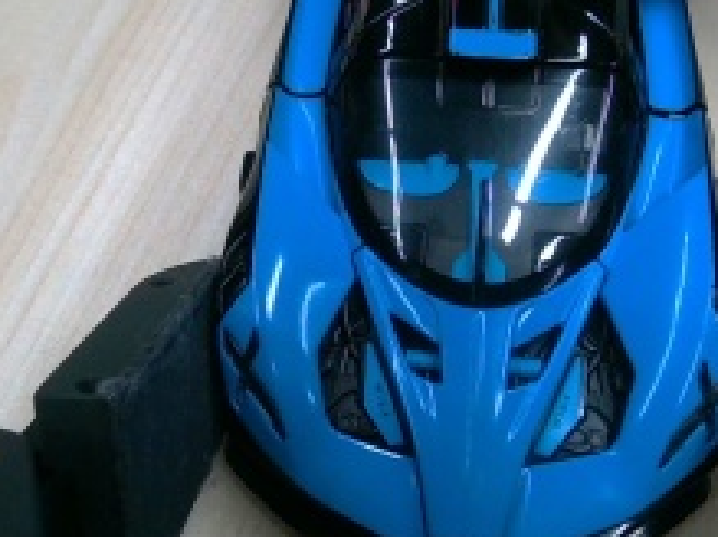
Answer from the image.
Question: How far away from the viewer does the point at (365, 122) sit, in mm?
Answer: Around 87 mm

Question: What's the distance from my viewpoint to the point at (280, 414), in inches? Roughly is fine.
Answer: Around 3 in

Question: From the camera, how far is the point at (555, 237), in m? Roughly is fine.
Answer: Around 0.08 m

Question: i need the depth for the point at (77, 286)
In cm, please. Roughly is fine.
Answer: Around 12 cm

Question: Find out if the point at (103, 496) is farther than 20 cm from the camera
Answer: No

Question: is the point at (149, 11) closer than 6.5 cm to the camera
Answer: No

